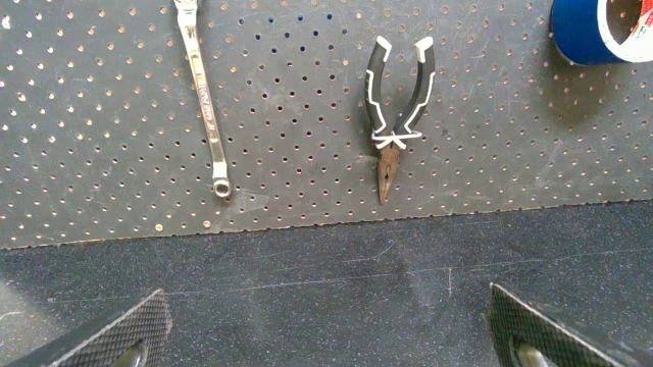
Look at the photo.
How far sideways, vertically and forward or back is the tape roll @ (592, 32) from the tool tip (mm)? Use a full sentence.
Reaching the tape roll @ (592, 32) means the fingers travel 207 millimeters to the right, 66 millimeters up and 239 millimeters forward.
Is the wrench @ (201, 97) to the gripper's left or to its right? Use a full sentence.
In the photo, the wrench @ (201, 97) is found to the left of the gripper.
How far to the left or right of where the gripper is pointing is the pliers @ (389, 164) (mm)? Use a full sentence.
The side-to-side move that centers the gripper on the pliers @ (389, 164) is 55 millimeters to the right.
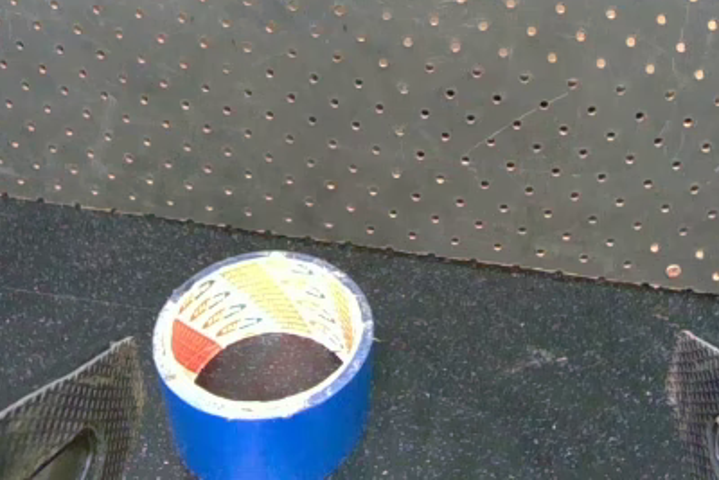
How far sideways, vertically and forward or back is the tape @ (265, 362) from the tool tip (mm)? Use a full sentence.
Reaching the tape @ (265, 362) means the fingers travel 73 millimeters to the left, 152 millimeters down and 135 millimeters forward.
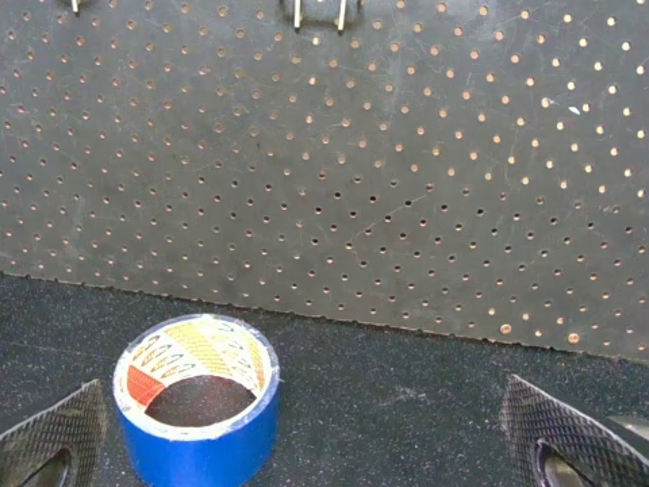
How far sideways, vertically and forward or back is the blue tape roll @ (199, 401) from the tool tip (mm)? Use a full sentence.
Reaching the blue tape roll @ (199, 401) means the fingers travel 71 millimeters to the left, 151 millimeters down and 132 millimeters forward.
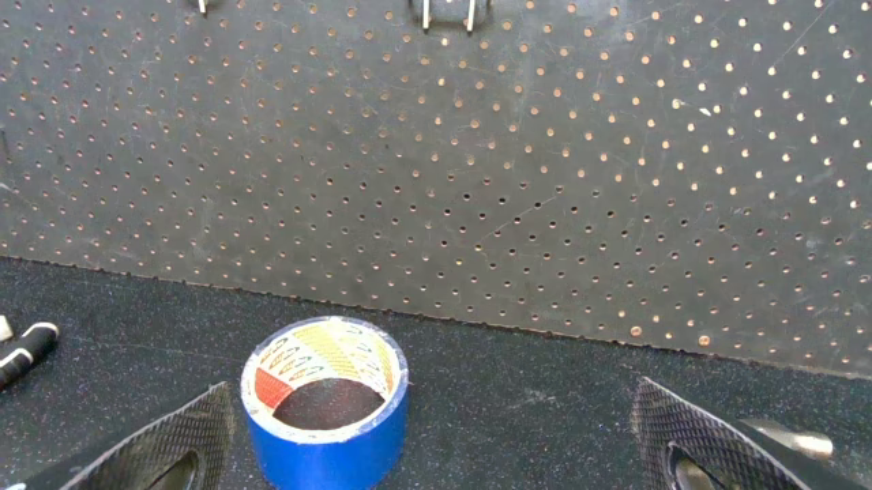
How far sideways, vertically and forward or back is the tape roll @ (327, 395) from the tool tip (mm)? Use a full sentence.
Reaching the tape roll @ (327, 395) means the fingers travel 73 millimeters to the left, 151 millimeters down and 139 millimeters forward.
